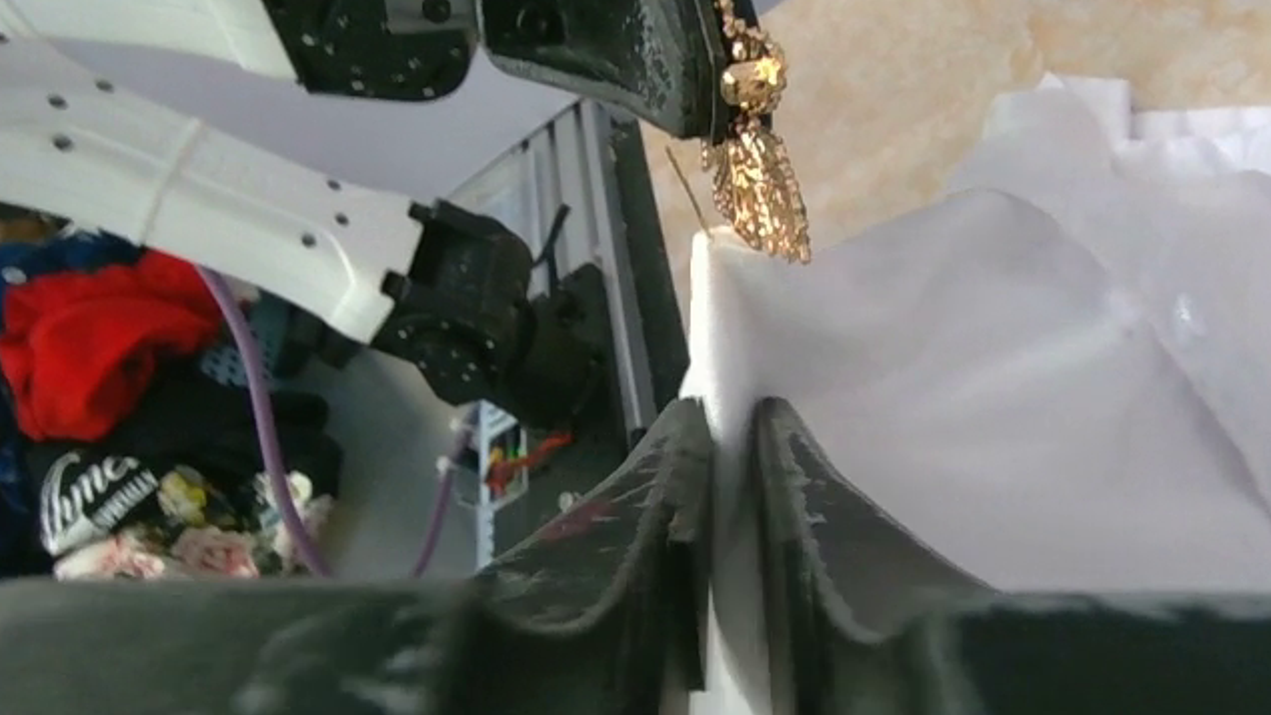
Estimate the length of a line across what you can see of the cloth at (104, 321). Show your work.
Real size ≈ 10.5 cm
Edge pixels: (89, 274), (132, 409)
Apparent size = √((132 - 89)² + (409 - 274)²) = 142 px
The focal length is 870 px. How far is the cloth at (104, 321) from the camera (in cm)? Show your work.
Depth = focal length · real size / apparent size = 870 · 10.5 / 142 = 64.3 cm
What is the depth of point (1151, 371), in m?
0.331
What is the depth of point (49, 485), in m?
0.596
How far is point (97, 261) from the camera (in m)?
0.669
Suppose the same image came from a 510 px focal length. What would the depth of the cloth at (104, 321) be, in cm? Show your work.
Depth = focal length · real size / apparent size = 510 · 10.5 / 142 = 37.7 cm
